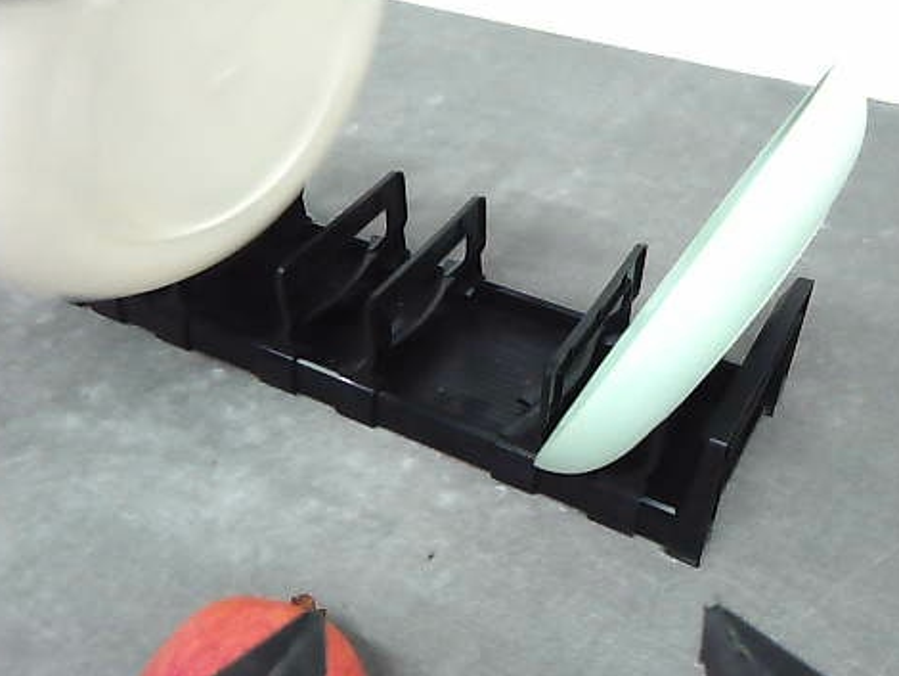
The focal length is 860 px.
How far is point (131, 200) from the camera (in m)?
0.300
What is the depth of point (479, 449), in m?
0.411
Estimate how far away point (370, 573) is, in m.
0.379
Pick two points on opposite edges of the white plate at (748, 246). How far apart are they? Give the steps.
Actual size ≈ 16.2 cm
Edge pixels: (578, 472), (861, 95)
Size in pixels = √((861 - 578)² + (472 - 95)²) = 471 px
